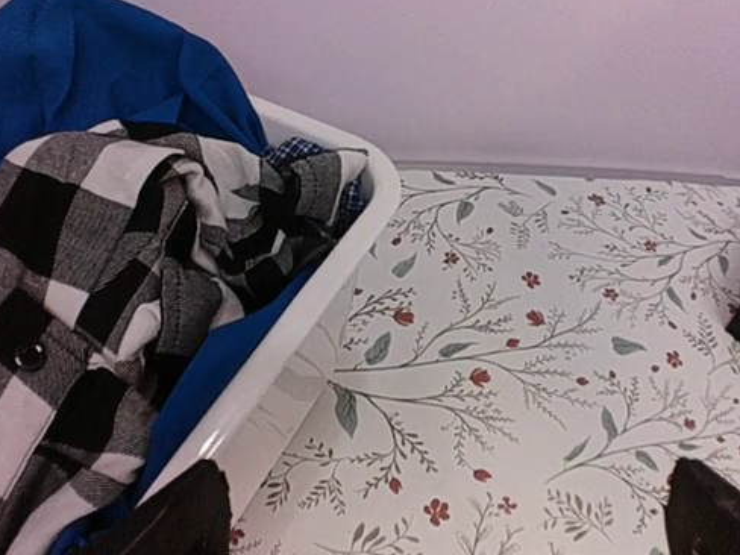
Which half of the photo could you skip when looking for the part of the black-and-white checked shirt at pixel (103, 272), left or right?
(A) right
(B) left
A

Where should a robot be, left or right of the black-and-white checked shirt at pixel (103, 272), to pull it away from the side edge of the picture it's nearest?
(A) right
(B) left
A

